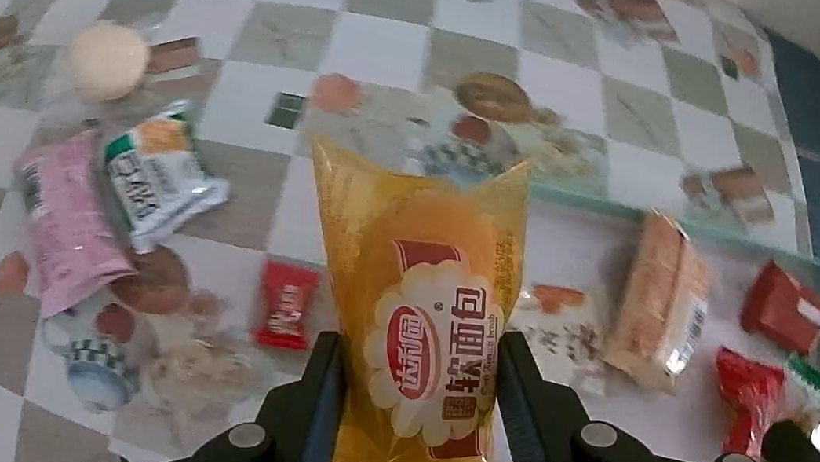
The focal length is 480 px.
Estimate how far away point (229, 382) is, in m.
0.22
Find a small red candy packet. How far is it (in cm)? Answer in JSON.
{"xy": [289, 286], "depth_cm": 23.0}
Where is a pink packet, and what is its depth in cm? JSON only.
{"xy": [80, 258], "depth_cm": 20.1}
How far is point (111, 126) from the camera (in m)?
0.26
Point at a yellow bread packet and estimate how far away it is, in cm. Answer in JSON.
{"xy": [424, 258], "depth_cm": 10.3}
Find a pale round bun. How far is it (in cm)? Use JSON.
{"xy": [106, 56], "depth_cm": 23.9}
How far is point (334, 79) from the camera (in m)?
0.29
